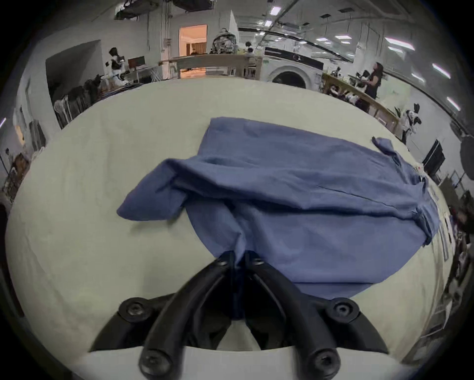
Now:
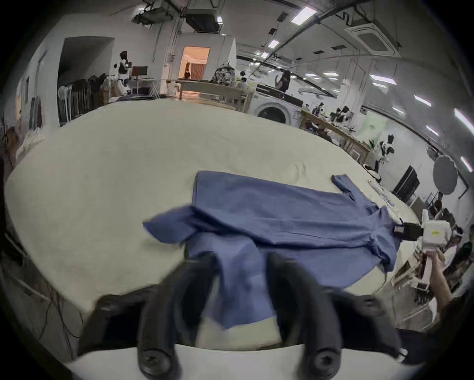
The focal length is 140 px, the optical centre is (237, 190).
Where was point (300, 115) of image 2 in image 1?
[321, 79]
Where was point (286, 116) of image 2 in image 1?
[306, 80]
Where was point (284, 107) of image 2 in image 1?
[301, 71]
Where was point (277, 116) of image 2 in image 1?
[295, 82]
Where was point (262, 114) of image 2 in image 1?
[276, 80]
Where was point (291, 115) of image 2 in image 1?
[311, 79]
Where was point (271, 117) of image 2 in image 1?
[287, 83]
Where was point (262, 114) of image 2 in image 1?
[277, 81]
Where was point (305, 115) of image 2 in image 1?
[326, 79]
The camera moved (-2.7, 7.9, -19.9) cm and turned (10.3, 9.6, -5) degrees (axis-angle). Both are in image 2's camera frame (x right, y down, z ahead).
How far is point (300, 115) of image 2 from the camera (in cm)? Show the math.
In image 1: (321, 79)
Lens distortion: too large to triangulate
Depth ≈ 145.1 cm
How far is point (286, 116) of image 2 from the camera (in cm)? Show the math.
In image 1: (306, 80)
Lens distortion: too large to triangulate
Depth ≈ 144.1 cm
